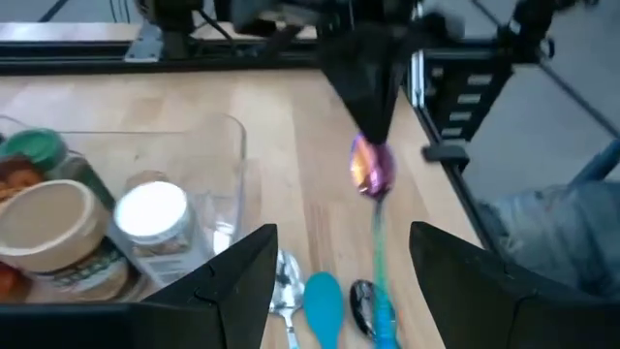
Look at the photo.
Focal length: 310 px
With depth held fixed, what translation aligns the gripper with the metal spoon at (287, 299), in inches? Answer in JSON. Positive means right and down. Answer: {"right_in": -1.3, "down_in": 5.5}
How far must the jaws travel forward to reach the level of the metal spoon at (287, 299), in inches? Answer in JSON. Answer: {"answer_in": 5.0}
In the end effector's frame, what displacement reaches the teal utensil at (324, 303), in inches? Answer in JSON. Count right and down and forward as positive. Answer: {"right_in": 0.0, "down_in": 5.7, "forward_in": 4.9}
